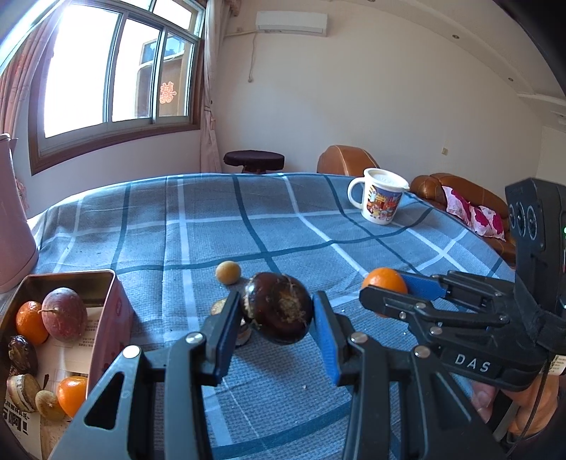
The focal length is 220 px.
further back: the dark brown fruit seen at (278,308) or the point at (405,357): dark brown fruit seen at (278,308)
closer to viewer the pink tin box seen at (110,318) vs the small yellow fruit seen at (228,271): pink tin box
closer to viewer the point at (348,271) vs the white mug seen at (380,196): point at (348,271)
